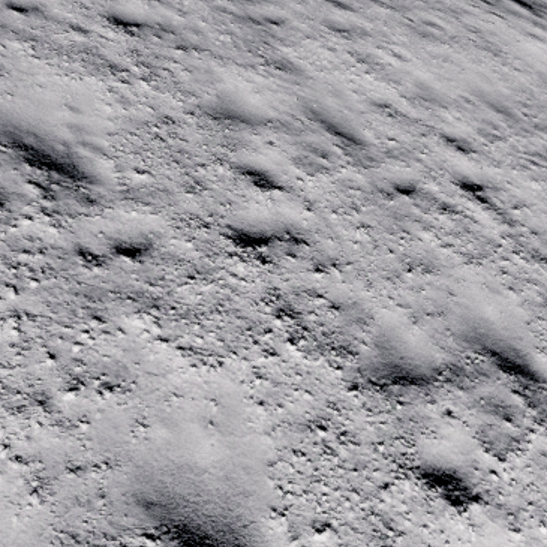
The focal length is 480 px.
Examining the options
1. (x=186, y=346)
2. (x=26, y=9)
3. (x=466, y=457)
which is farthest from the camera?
(x=26, y=9)

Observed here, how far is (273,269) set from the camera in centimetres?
545

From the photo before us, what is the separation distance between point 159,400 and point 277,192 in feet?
10.1

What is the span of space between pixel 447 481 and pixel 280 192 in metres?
3.79

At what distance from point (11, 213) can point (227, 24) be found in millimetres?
5184

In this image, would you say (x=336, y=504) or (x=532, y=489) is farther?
(x=532, y=489)

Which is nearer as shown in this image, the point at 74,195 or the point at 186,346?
the point at 186,346

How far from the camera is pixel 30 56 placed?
19.7ft

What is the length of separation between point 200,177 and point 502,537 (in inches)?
196

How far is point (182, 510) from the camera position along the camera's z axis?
3823mm

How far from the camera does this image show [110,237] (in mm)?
4955

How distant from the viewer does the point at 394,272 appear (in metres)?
6.09

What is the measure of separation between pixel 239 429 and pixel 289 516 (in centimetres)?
83

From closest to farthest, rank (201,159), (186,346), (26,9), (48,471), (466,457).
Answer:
1. (48,471)
2. (186,346)
3. (466,457)
4. (201,159)
5. (26,9)

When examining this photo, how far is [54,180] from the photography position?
5108 millimetres

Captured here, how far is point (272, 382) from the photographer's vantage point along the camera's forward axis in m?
4.68

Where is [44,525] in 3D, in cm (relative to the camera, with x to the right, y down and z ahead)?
(-163, 179, 348)

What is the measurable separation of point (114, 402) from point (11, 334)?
104 centimetres

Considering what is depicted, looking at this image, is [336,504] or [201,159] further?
[201,159]

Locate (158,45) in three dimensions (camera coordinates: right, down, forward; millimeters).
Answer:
(-1691, -3351, 7011)

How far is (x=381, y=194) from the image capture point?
271 inches

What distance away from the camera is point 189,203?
5564 millimetres

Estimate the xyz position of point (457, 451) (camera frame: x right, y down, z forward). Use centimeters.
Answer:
(191, 184, 497)
